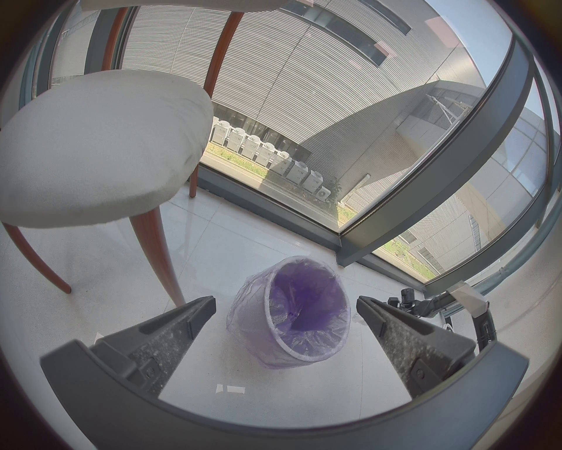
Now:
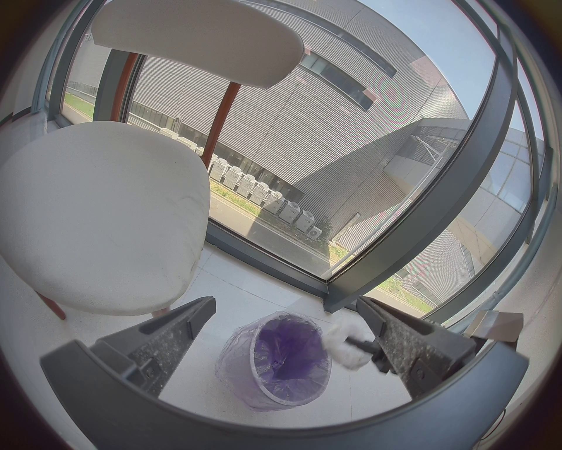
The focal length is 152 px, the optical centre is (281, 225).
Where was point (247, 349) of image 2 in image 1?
[261, 296]
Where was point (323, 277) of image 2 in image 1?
[336, 230]
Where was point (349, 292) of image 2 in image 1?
[360, 246]
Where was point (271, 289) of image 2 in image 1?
[283, 240]
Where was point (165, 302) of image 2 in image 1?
[142, 196]
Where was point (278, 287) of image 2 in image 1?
[290, 239]
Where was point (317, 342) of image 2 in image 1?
[335, 290]
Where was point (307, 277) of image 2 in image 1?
[319, 229]
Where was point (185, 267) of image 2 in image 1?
[177, 156]
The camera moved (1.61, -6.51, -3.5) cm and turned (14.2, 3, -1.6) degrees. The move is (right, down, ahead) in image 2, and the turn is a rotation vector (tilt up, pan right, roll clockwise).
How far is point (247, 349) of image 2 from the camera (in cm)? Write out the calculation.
Match in image 1: (261, 296)
Lens distortion: too large to triangulate
Estimated depth ≈ 25.5 cm
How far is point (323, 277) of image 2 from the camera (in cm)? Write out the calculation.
Match in image 1: (336, 230)
Lens distortion: small
Without the rotation = (336, 230) rotated by (-14.2, -3, 1.6) degrees = (328, 270)
Disparity in y = 270 − 277 = -7 px, too small to triangulate
Estimated depth ≈ 82.2 cm
